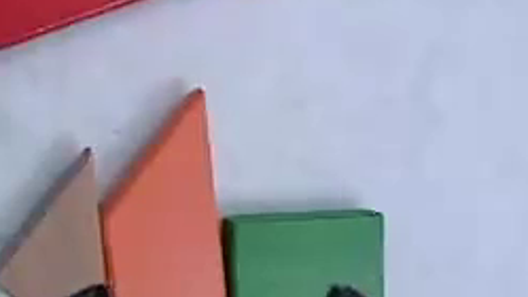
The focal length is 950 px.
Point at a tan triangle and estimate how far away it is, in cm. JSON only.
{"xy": [56, 257], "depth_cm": 19.8}
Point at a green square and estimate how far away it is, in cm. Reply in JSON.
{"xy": [287, 257], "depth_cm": 20.3}
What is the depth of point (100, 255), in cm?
20.1
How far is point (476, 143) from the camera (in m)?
0.22
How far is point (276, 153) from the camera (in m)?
0.21
